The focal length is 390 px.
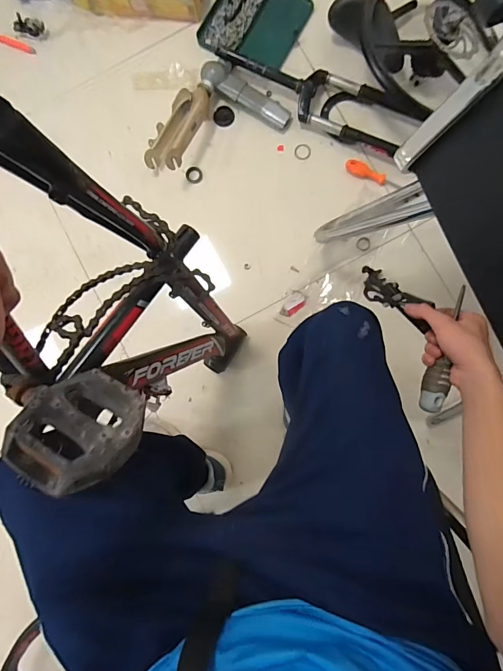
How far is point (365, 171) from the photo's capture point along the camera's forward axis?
1.00 meters

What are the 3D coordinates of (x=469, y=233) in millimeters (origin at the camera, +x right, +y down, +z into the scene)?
(302, -142, 538)

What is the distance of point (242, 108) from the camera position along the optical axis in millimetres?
1036

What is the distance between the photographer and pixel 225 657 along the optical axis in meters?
0.36

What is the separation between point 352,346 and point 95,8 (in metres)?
1.21

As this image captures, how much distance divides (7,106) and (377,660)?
513 millimetres

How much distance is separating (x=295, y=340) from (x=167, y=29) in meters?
1.03

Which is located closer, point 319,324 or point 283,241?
point 319,324

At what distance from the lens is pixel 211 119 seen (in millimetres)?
1048

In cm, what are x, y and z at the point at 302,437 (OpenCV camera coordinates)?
(6.3, 12.4, 47.3)

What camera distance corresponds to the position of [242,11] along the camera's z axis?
1050 mm

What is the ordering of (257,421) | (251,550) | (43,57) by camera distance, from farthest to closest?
1. (43,57)
2. (257,421)
3. (251,550)

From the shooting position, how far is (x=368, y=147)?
98.8 cm

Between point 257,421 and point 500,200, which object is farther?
point 257,421

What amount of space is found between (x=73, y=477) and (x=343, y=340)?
1.078 feet

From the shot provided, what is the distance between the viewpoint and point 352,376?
47.0cm

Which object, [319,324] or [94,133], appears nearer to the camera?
[319,324]

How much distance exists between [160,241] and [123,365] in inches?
8.37

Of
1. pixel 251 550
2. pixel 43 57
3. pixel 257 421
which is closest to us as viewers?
pixel 251 550

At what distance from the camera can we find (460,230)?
0.55m

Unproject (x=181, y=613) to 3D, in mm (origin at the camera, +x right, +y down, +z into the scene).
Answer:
(-82, 327, 457)

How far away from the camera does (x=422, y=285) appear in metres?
0.99

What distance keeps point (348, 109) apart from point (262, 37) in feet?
1.00
